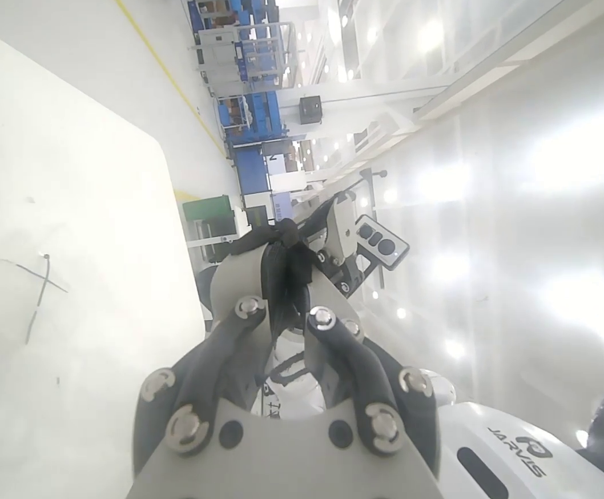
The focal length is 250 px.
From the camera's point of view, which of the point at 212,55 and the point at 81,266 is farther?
the point at 212,55

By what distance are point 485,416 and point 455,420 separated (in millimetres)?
45

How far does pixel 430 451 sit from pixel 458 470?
405 millimetres

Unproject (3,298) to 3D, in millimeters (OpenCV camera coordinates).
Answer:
(-290, 48, 235)

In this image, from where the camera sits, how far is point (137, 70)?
84.93 inches

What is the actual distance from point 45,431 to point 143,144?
1.842ft

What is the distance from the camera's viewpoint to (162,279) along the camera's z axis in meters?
0.57

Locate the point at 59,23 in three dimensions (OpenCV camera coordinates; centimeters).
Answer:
(-129.9, -120.6, 132.7)

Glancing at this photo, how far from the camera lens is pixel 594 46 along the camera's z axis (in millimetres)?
3166

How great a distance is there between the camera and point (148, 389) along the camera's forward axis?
0.235 feet

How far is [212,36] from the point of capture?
4.50m

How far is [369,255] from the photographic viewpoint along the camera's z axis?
285 mm

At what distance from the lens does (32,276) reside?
269mm

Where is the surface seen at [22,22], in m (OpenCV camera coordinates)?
(-1.248, -1.010, 1.098)

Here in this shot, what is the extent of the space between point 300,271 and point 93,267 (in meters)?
0.39

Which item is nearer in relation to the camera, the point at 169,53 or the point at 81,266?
the point at 81,266

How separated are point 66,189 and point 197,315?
503 millimetres

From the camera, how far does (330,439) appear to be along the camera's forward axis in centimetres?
6.1

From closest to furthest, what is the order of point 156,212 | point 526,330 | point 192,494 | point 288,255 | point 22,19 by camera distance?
point 192,494
point 288,255
point 156,212
point 22,19
point 526,330

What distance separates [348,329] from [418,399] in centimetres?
2.9

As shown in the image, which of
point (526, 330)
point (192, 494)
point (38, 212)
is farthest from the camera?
point (526, 330)

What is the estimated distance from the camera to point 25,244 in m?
0.27
